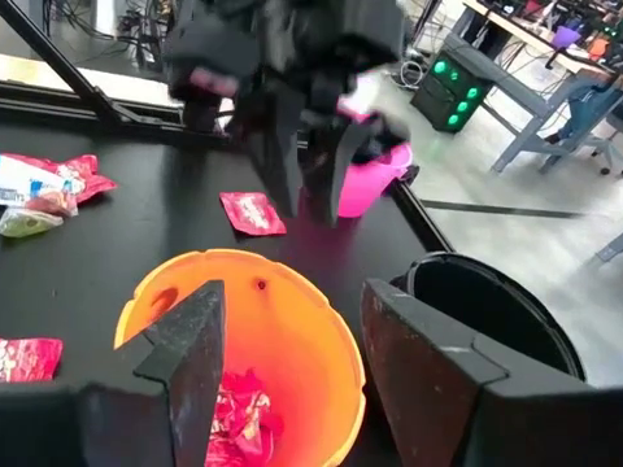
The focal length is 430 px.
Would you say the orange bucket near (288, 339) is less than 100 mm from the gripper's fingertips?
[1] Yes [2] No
2
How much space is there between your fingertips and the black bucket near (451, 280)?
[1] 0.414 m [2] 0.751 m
1
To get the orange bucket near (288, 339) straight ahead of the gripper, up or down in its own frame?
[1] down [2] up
1
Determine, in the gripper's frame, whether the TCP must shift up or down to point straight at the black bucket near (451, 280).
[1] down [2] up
1
